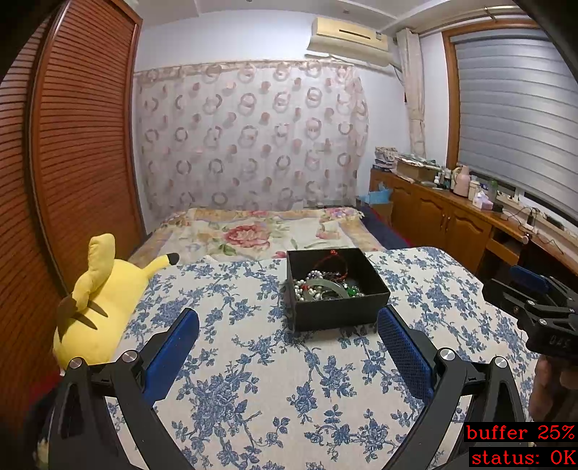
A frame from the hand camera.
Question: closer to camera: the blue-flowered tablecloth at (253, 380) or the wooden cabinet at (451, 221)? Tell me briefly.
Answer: Going with the blue-flowered tablecloth.

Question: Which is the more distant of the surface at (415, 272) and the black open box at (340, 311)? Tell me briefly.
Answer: the surface at (415, 272)

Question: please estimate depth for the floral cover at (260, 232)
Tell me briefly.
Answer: Depth: 125.4 cm.

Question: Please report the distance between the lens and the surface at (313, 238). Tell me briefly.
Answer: Maybe 118.9 cm.

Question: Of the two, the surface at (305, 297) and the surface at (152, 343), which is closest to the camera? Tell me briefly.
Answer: The surface at (152, 343) is the nearer one.

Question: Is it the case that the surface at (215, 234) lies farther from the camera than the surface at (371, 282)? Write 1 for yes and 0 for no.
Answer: 1

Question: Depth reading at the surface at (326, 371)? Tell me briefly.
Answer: Estimated at 22.9 cm.

